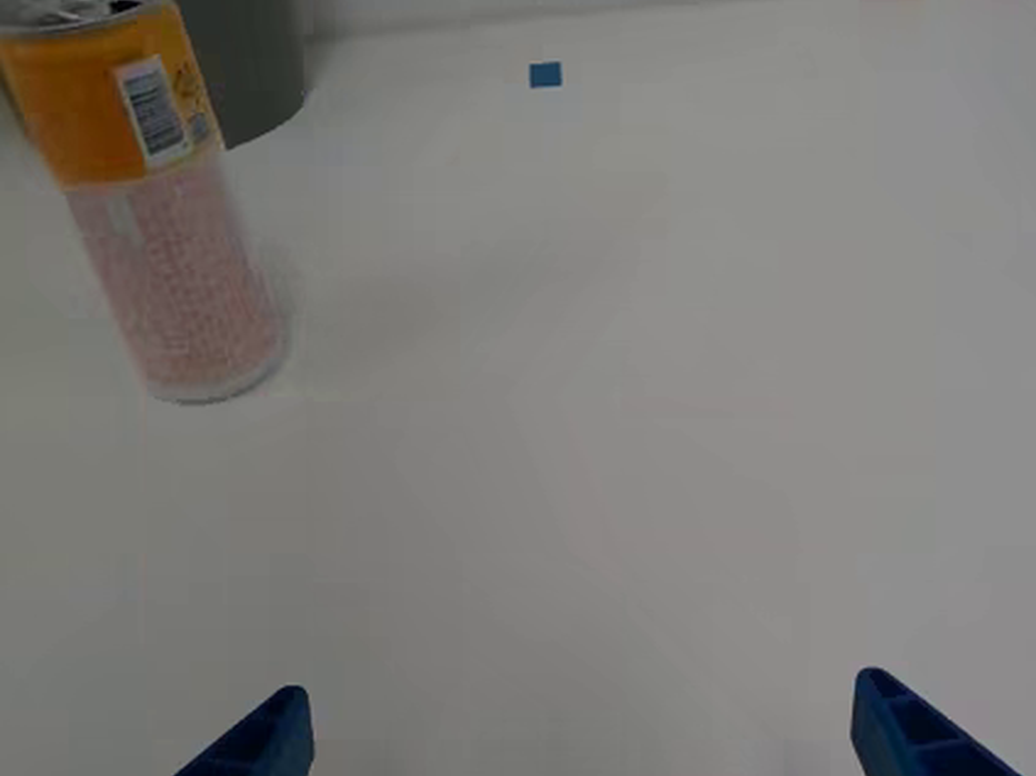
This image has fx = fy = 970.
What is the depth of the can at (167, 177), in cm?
29.0
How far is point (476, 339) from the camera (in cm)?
36.2
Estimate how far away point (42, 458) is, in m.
0.325
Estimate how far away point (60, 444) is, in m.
0.330
